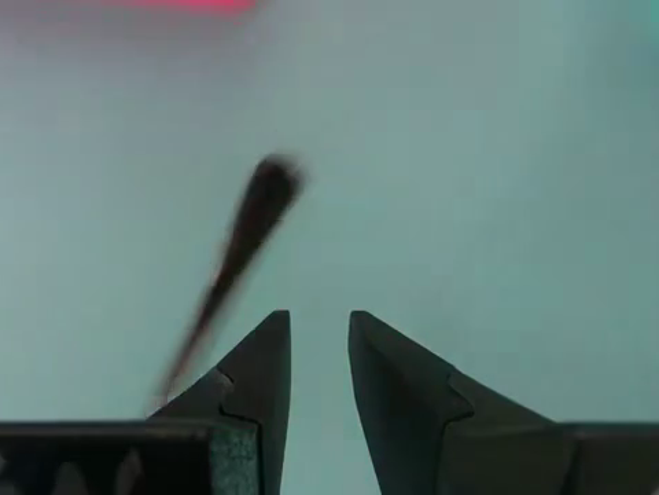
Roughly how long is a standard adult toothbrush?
About 19 centimetres
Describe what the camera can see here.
Two dark gripper jaws reach in from the bottom of the view over a plain, pale blue-green surface. To the left is a blurred, slim dark object, thicker at its upper end and tapering towards the lower left. Part of something bright pinkish-red shows at the top edge.
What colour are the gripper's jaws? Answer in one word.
Black
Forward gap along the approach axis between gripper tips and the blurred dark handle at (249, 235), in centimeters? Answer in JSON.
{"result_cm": 6.0}
